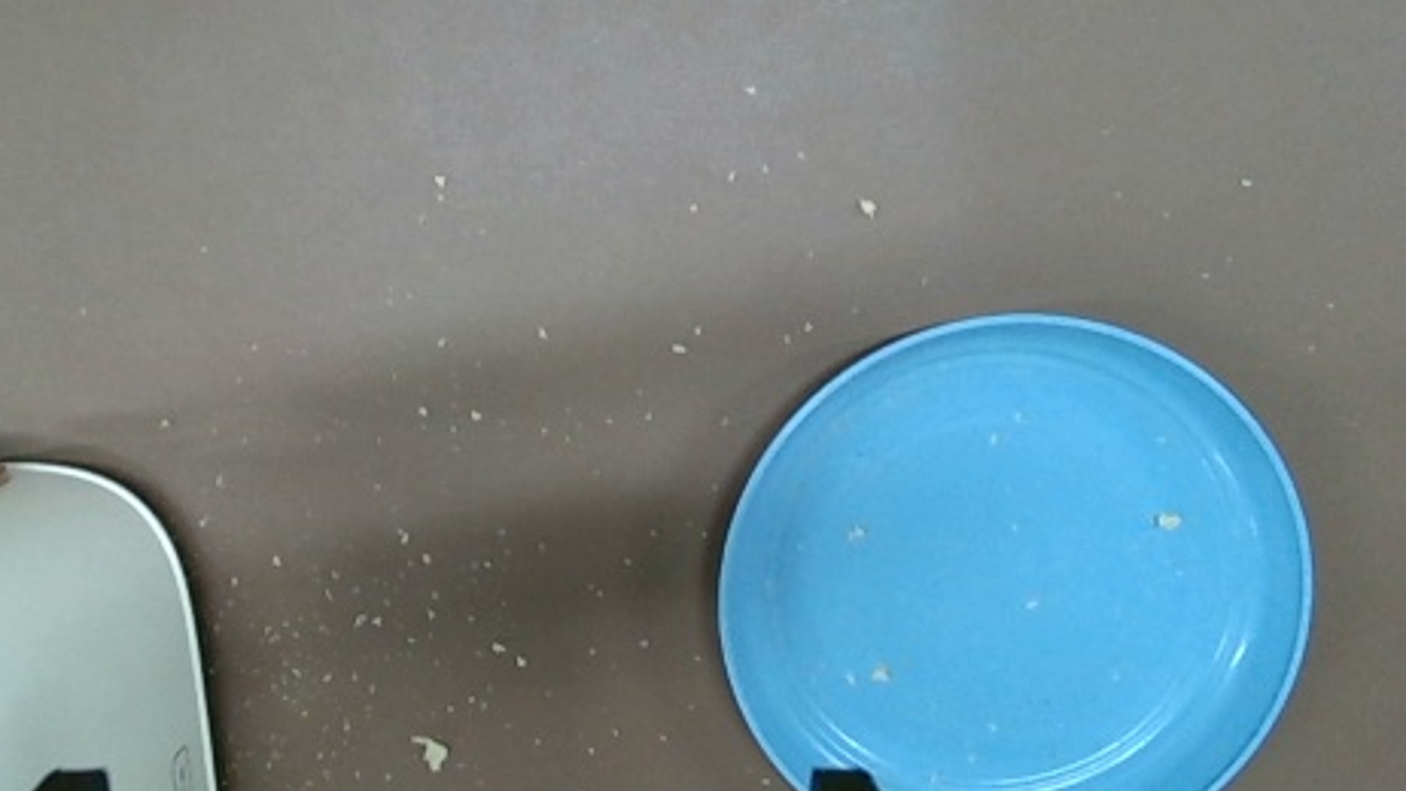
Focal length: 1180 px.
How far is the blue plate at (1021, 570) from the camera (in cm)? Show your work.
True span ≈ 19.8 cm
Edges: (770, 449), (1267, 727)
Span in the image = √((1267 - 770)² + (727 - 449)²) = 569 px
Distance from the camera = focal length × true span / span in the image = 1180 × 19.8 / 569 = 41.1 cm
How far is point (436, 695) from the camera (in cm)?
43.8
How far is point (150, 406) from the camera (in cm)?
42.8
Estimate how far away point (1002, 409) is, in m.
0.407
